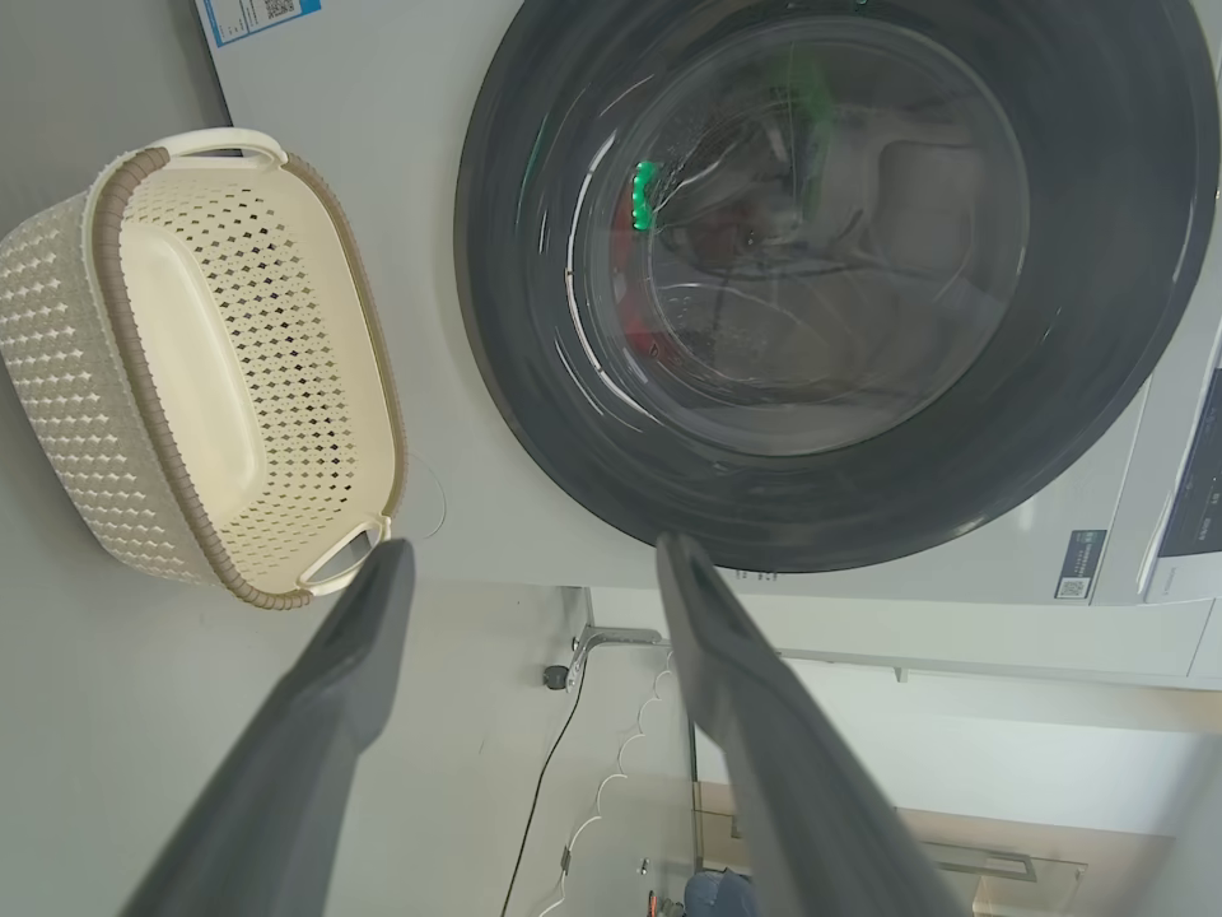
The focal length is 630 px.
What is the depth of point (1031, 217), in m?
0.38
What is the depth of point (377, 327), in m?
0.50
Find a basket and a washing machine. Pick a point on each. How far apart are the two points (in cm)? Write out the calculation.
Basket: at (176, 288), depth ~ 48.2 cm
Washing machine: at (849, 271), depth ~ 45.1 cm
Difference across the image ~ 50.8 cm
Depth difference = 48.2 - 45.1 = 3.1 cm
Total distance = sqrt(difference across the image**2 + depth difference**2) = sqrt(50.8**2 + 3.1**2) = 50.9 cm
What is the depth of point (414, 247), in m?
0.49
